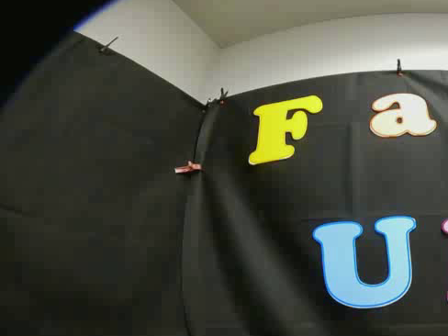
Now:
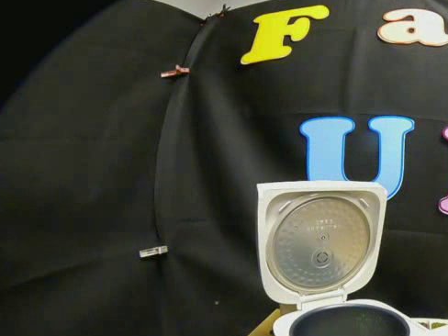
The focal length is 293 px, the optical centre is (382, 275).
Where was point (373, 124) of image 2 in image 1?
[378, 226]
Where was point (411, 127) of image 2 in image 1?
[413, 225]
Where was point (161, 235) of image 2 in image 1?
[192, 333]
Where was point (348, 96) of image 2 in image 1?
[352, 199]
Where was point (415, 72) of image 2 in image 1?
[409, 165]
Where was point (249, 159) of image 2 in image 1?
[268, 262]
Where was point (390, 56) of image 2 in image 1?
[384, 151]
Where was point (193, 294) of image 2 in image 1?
out of view
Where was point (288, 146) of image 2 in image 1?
[305, 251]
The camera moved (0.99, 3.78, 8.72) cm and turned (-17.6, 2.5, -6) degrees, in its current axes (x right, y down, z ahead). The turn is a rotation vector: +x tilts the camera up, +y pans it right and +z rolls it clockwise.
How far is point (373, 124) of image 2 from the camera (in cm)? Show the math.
In image 1: (378, 226)
Lens distortion: too large to triangulate
Depth by eye ≈ 72.8 cm
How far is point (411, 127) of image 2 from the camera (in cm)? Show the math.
In image 1: (413, 225)
Lens distortion: too large to triangulate
Depth by eye ≈ 73.0 cm
